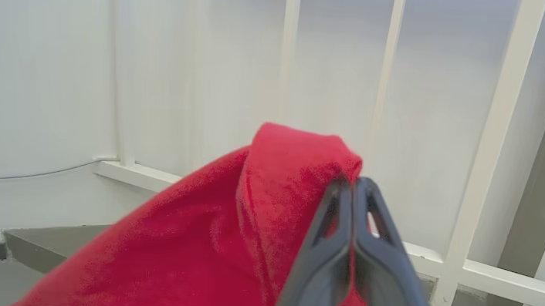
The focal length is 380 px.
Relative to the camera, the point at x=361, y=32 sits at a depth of 89 cm.
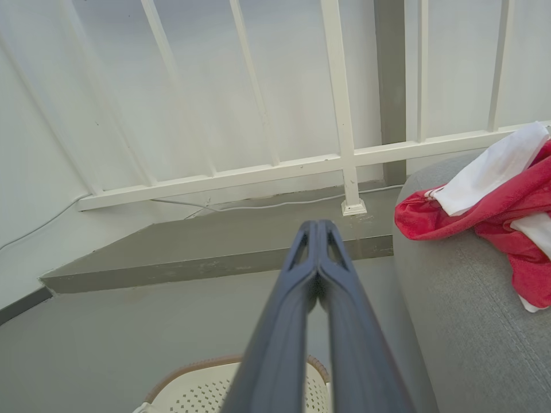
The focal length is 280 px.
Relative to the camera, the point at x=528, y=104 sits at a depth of 83 cm.
